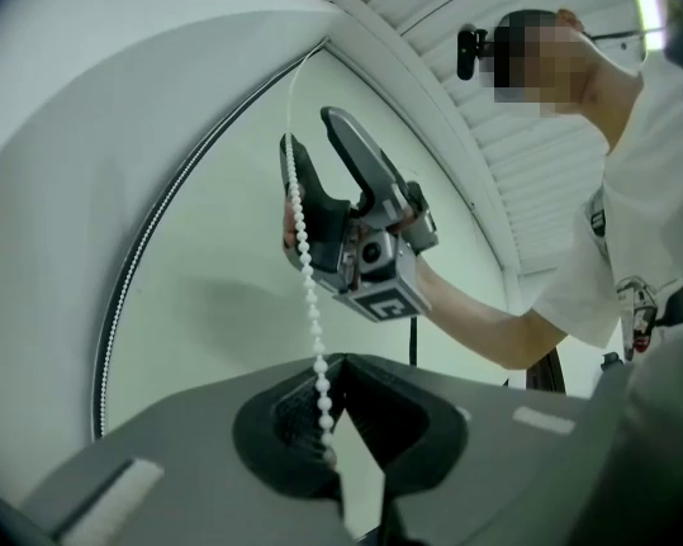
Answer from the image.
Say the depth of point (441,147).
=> I'd say 1061 millimetres.
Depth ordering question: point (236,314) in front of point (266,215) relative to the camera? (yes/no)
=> yes
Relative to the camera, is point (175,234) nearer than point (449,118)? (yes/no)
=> yes
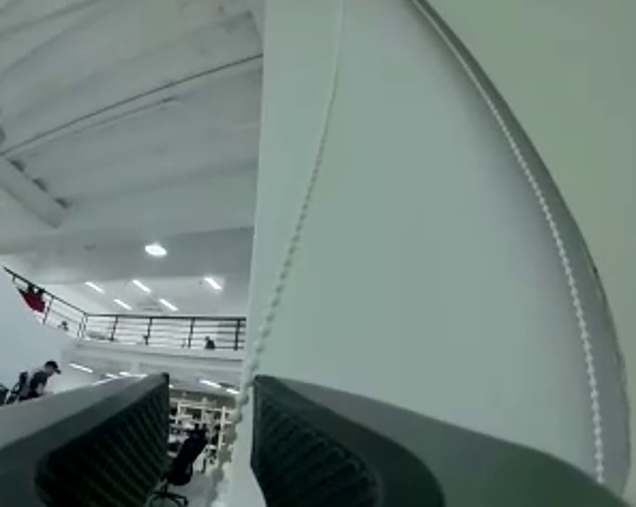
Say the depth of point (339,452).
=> I'd say 73 millimetres.
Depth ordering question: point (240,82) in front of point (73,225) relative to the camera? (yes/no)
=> yes
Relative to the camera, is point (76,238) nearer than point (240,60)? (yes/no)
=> no
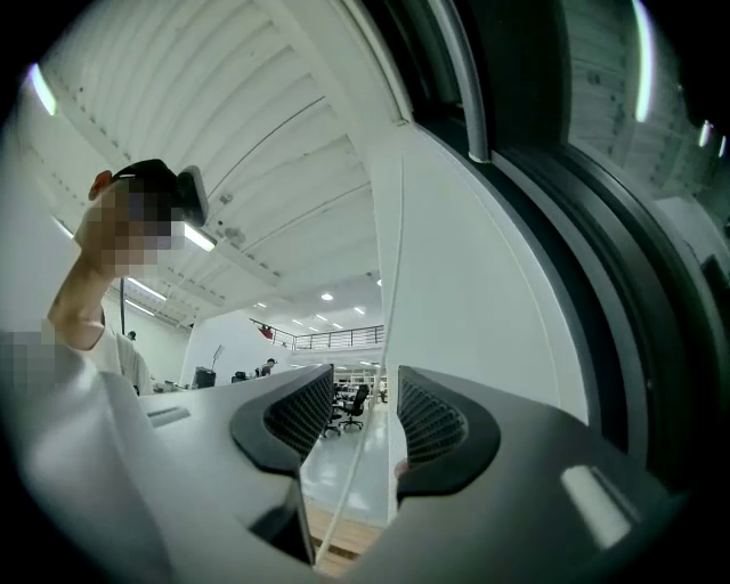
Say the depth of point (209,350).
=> I'd say 3459 millimetres.
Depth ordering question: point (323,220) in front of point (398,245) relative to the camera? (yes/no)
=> no
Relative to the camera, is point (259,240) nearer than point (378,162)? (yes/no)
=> no
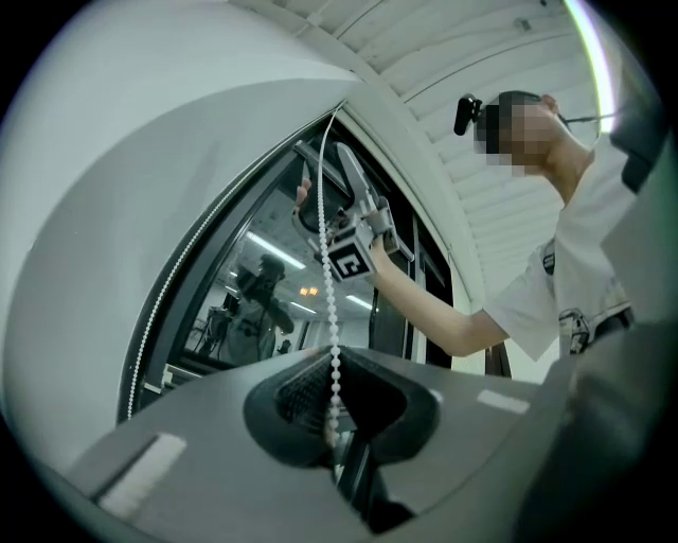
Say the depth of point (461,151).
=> I'd say 971 millimetres.
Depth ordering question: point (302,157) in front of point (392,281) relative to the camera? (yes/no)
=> no
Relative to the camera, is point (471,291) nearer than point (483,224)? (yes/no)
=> no
